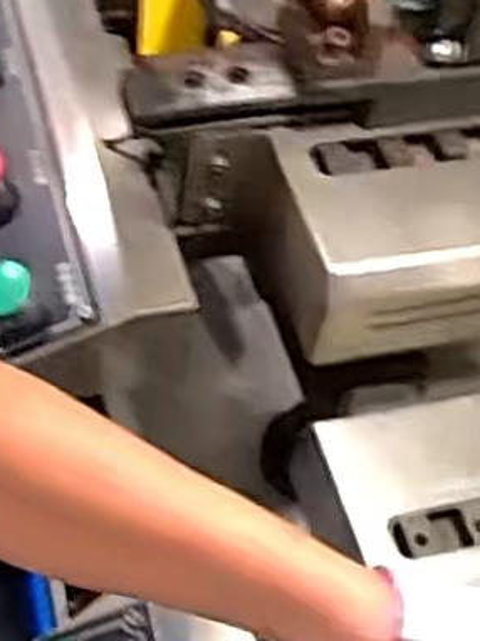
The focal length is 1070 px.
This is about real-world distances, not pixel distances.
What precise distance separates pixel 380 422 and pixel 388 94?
0.681 ft

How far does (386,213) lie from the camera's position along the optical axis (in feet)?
2.241

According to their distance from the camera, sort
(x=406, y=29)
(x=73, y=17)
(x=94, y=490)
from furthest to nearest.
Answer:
(x=73, y=17)
(x=406, y=29)
(x=94, y=490)

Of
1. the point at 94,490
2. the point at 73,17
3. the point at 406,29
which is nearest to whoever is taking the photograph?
the point at 94,490

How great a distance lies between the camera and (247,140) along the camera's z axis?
2.269 ft

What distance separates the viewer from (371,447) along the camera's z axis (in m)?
0.678

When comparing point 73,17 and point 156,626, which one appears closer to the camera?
point 156,626

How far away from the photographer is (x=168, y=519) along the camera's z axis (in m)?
0.436

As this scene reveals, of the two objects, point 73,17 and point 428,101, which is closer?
point 428,101

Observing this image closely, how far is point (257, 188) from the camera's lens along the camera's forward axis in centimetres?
70.6

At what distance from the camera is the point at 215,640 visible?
671 mm

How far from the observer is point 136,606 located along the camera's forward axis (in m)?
0.686

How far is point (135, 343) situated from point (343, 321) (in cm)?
17.8

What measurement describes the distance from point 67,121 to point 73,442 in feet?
1.387

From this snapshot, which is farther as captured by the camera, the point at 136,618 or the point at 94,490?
the point at 136,618

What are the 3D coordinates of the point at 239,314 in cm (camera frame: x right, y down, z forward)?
(-0.1, -0.6, 101.8)

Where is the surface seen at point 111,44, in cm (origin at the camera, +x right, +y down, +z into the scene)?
(-10.5, -22.4, 86.4)

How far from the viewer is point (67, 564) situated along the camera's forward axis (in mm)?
449

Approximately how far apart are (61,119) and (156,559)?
1.486ft

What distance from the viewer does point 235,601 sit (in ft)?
1.463

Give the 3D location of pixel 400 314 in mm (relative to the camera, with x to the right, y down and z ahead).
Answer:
(98, -4, 666)

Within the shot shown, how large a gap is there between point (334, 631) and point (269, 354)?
59.6cm
